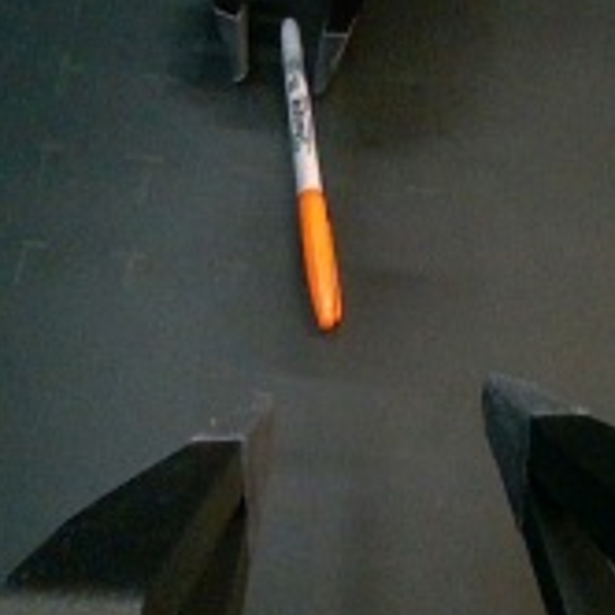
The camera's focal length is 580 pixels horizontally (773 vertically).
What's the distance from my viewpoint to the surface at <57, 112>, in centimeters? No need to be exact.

I'd estimate 31 centimeters.

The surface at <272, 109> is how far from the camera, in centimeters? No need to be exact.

That's 32 centimeters.

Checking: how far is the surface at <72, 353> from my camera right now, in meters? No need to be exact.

About 0.27 meters from the camera.

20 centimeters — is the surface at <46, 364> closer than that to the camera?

no

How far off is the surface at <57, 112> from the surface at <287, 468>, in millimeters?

Just about 187 millimeters.

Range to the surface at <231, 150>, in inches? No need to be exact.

Looks like 12 inches.

